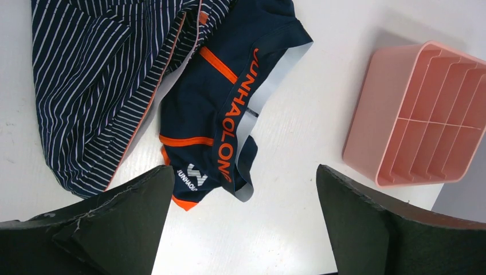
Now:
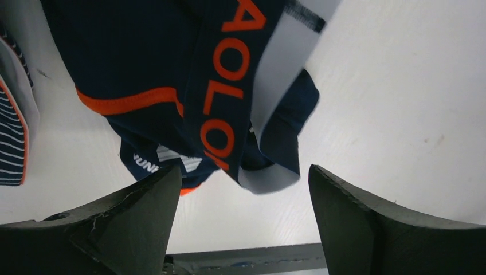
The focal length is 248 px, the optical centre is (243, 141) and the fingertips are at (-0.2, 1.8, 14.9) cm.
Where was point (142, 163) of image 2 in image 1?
[181, 175]
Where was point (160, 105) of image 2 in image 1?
[197, 145]
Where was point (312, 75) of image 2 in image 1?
[253, 138]
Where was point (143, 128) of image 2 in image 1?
[186, 154]
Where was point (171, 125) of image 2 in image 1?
[201, 152]
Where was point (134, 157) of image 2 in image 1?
[177, 171]
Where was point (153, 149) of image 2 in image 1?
[186, 168]
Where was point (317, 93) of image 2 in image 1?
[257, 145]
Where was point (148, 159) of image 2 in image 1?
[184, 173]
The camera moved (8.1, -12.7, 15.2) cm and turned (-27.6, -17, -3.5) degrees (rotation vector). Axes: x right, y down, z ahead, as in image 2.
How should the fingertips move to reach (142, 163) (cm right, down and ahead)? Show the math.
Match in image 1: (181, 175)
Lens distortion: small
Without the rotation = (181, 175) rotated by (27.6, 17, 3.5) degrees = (258, 50)
Disparity in x = 258 - 142 = 116 px
Pixels from centre = 258 - 243 = 15 px
Depth = (focal length · move right - pixels from centre · move ahead) / disparity = (248 · 8.1 - 15 · 15.2) / 116 = (2008.8 - 228) / 116 = 1780.8 / 116 = 15.4 cm
Right of the camera = (x - centre x) · depth / focal length = (142 - 243) · 15.4 / 248 = -6.3 cm
Down from the camera = (y - centre y) · depth / focal length = (163 - 141) · 15.4 / 248 = 1.4 cm
Offset = (right, down, depth) - fingertips = (-6.3, 1.4, 15.4) - (-0.2, 1.8, 14.9) = (-6.1, -0.4, 0.5) cm
Is that point where the fingertips would close? no
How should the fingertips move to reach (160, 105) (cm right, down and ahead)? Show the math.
Match in image 1: (197, 145)
Lens distortion: small
Without the rotation = (197, 145) rotated by (27.6, 17, 3.5) degrees = (276, 15)
Disparity in x = 276 - 160 = 116 px
Pixels from centre = 276 - 243 = 33 px
Depth = (focal length · move right - pixels from centre · move ahead) / disparity = (248 · 8.1 - 33 · 15.2) / 116 = (2008.8 - 501.6) / 116 = 1507.2 / 116 = 13.0 cm
Right of the camera = (x - centre x) · depth / focal length = (160 - 243) · 13.0 / 248 = -4.4 cm
Down from the camera = (y - centre y) · depth / focal length = (105 - 141) · 13.0 / 248 = -1.9 cm
Offset = (right, down, depth) - fingertips = (-4.4, -1.9, 13.0) - (-0.2, 1.8, 14.9) = (-4.2, -3.7, -1.9) cm
Is that point where the fingertips would close? no
